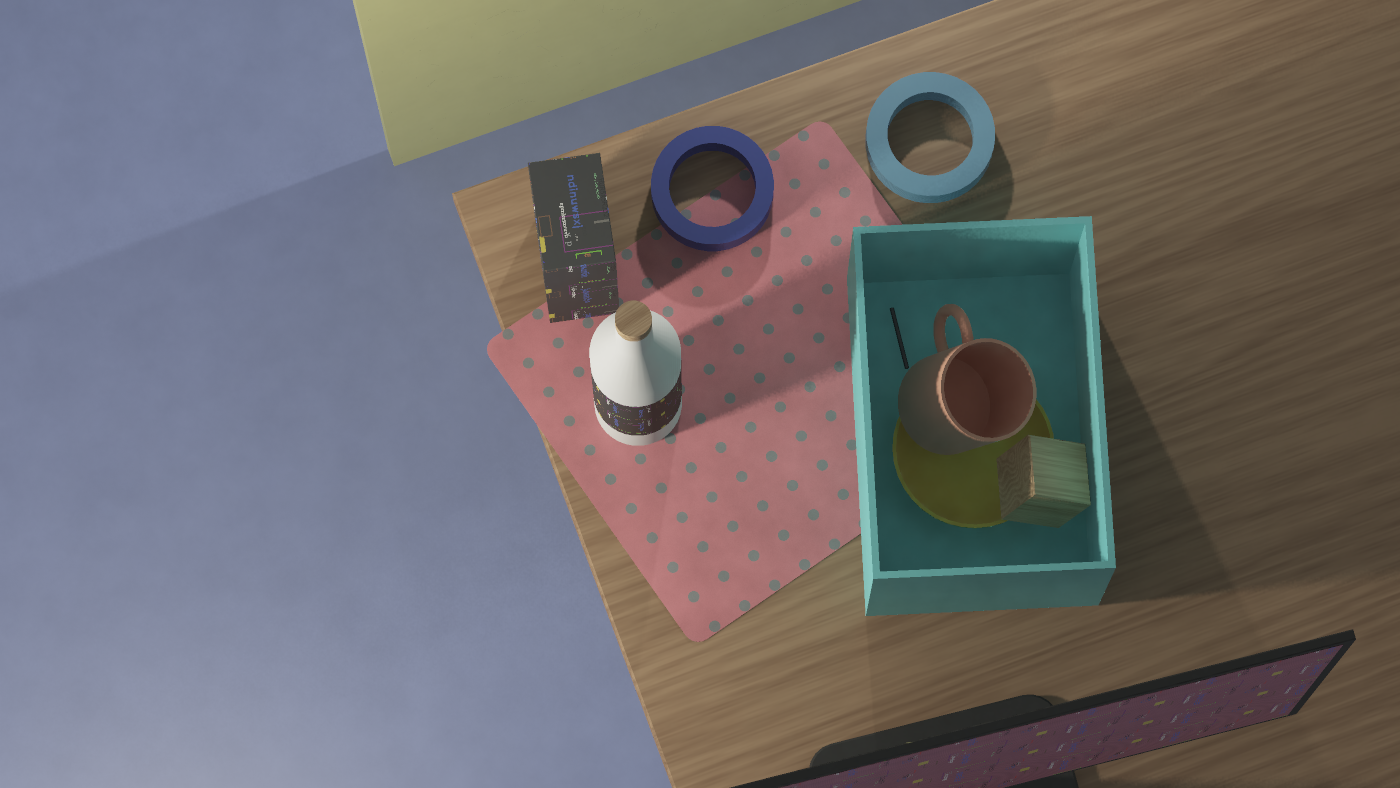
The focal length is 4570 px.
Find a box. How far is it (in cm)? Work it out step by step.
Pixel: (574, 237)
Edges: (538, 242), (611, 232)
Span in pixels = sqrt((611 - 538)**2 + (242 - 232)**2) = 74 px
True span ~ 6.2 cm
Depth = focal length * true span / span in pixels = 4570 * 6.2 / 74 = 382.9 cm
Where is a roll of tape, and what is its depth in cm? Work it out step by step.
Pixel: (712, 143)
Edges: (712, 126), (712, 250)
Span in pixels = 250 - 126 = 124 px
True span ~ 11.1 cm
Depth = focal length * true span / span in pixels = 4570 * 11.1 / 124 = 409.1 cm
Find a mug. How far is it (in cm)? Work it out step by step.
Pixel: (965, 391)
Edges: (938, 453), (996, 340)
Span in pixels = sqrt((996 - 938)**2 + (453 - 340)**2) = 127 px
True span ~ 10.9 cm
Depth = focal length * true span / span in pixels = 4570 * 10.9 / 127 = 392.2 cm
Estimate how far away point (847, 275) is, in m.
3.976
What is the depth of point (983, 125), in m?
3.999
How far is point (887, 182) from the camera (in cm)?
399.7
